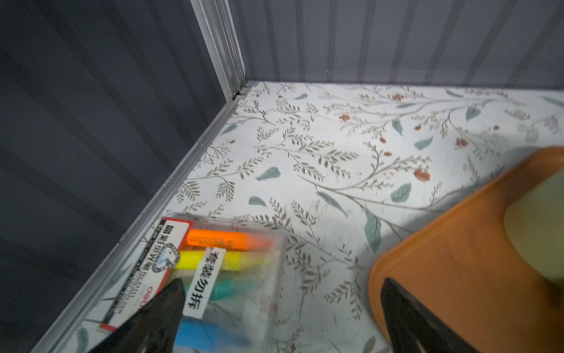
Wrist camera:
Where is the orange tray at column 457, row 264 left-right relative to the gripper fingers, and how far (millimetres)? Answer in a sentence.
Centering the tool tip on the orange tray calls for a sideways translation of 146mm to the right.

Along the approach direction, how far is the orange tray past the fingertips (millimetres)? Answer in a sentence.
Along the tool axis, the orange tray sits beyond the tool tip by 52mm.

